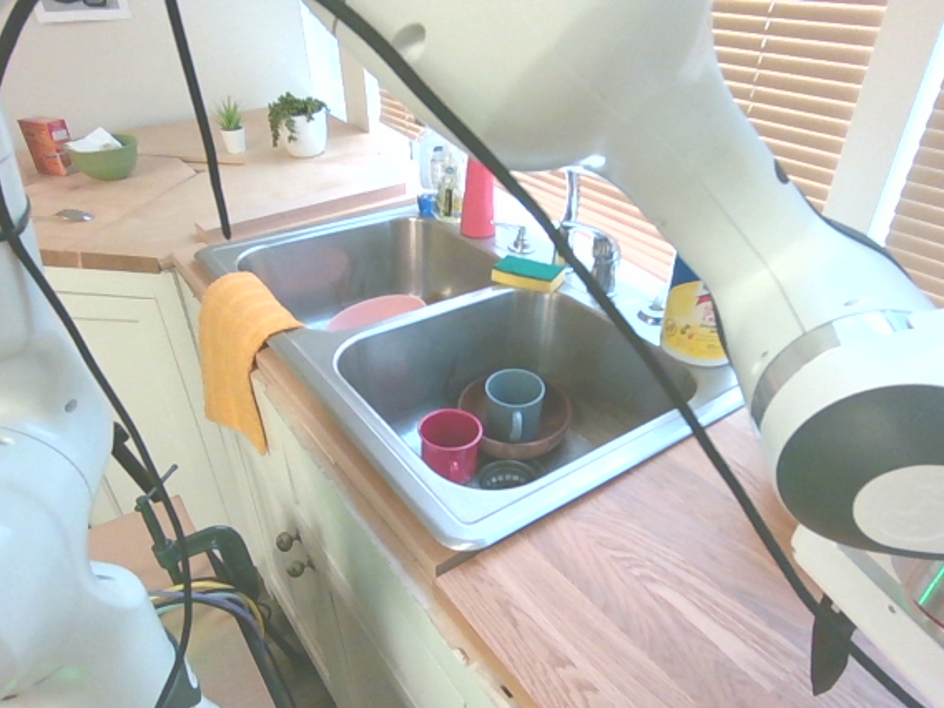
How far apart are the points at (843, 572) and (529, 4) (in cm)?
37.9
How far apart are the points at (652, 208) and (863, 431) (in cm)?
13.9
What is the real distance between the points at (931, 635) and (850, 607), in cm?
5.3
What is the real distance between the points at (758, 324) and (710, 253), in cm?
4.3
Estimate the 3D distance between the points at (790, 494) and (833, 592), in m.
0.192
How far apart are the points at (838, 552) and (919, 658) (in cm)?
6.8
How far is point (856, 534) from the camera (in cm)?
25.4
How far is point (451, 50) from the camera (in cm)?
17.8
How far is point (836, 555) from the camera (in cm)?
40.3
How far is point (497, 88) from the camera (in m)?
0.183
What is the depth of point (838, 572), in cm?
40.4
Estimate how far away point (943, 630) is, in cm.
32.7
